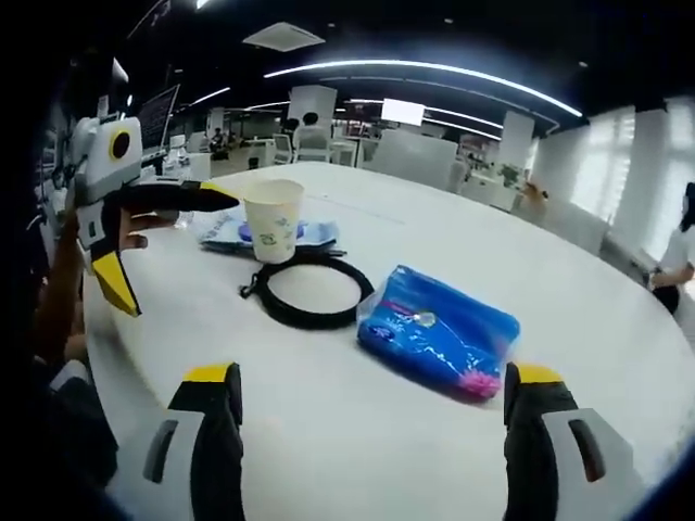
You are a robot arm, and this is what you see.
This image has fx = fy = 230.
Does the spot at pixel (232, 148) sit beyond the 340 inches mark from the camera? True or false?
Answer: False
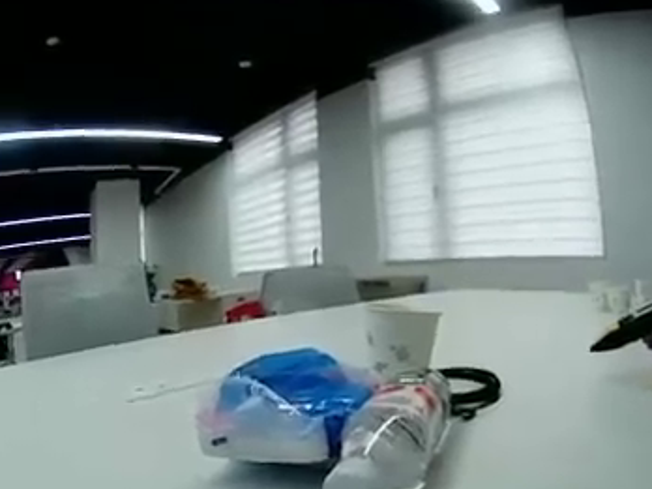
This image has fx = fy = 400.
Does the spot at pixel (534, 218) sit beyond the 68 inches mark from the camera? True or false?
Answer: True
